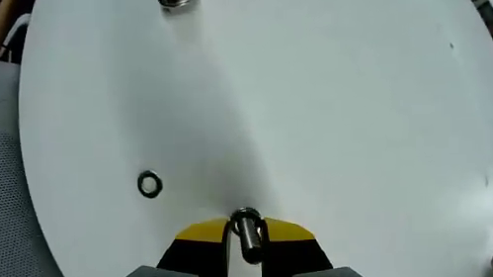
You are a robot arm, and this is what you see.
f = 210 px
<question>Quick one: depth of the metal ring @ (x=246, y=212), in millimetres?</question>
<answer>124 millimeters</answer>
